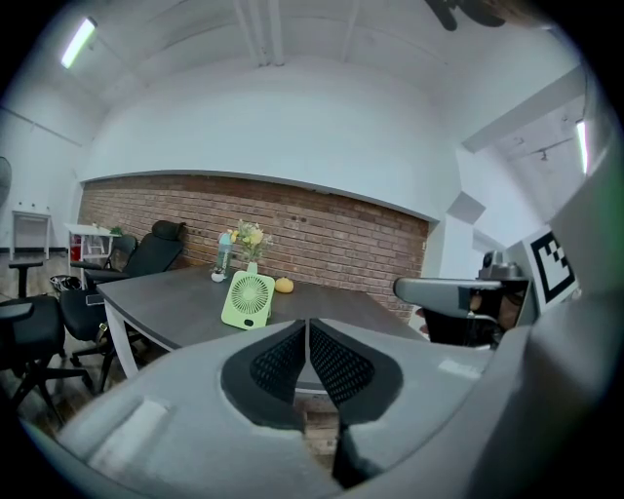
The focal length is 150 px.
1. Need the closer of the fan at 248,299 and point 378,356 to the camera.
point 378,356
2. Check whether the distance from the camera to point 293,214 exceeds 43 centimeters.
Yes
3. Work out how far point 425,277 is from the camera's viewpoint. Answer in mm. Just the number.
1041
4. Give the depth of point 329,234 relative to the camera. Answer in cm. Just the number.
106.4
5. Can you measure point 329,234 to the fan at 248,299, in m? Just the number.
0.778
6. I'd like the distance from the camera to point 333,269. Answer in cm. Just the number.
106.4
